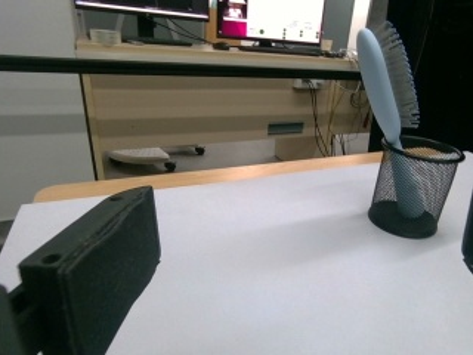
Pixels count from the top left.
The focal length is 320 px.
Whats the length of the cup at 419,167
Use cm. 12.2
